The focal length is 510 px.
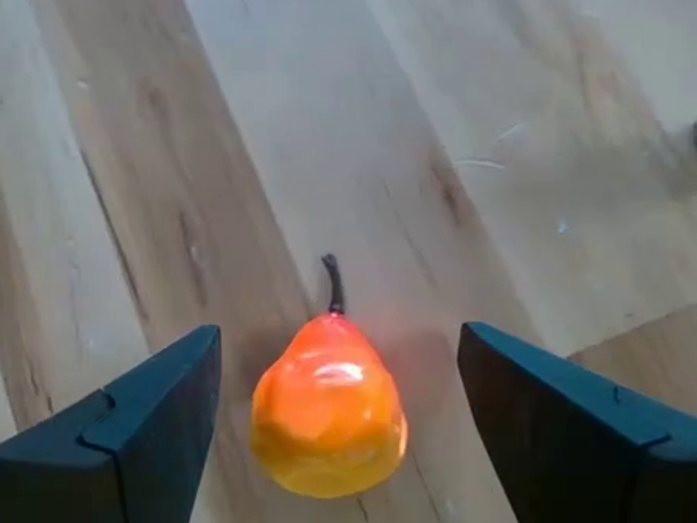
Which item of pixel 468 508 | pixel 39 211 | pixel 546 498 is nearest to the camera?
pixel 546 498

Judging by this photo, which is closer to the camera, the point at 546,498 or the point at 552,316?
the point at 546,498

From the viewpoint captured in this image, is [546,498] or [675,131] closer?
[546,498]

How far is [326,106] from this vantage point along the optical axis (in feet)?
0.419

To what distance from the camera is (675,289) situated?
0.113m

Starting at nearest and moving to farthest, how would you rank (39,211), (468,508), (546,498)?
(546,498) < (468,508) < (39,211)

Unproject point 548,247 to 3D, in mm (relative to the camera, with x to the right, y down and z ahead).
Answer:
(44, -3, 117)

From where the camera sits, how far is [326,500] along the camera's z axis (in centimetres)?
11.6

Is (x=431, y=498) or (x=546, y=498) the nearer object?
(x=546, y=498)

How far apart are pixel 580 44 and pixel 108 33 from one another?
0.413ft

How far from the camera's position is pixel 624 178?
0.384 ft

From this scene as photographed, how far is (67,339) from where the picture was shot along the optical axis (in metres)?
0.128

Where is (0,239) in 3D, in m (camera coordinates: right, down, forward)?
(-0.099, -0.006, 0.135)

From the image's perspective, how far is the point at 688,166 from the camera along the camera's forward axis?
0.380 feet

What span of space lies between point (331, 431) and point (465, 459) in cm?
3.9

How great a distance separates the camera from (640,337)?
11.3 centimetres

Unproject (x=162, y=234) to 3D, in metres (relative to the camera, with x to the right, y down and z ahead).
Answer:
(-0.049, -0.007, 0.129)

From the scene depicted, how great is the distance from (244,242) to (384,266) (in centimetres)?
3.5

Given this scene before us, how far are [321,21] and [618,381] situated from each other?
0.111 metres

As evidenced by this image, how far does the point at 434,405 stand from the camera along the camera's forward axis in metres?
0.116

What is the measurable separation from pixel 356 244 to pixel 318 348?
0.104 ft

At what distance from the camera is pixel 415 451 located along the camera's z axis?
0.115 metres

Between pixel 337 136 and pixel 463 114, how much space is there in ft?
0.101
